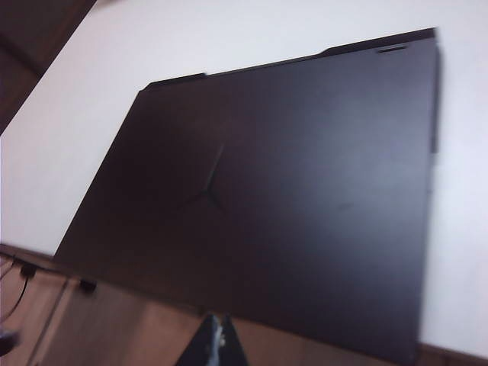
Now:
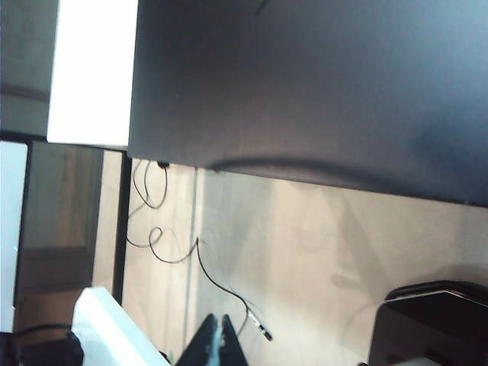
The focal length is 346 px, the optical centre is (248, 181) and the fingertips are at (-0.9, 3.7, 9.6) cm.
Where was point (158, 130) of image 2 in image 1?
[87, 250]
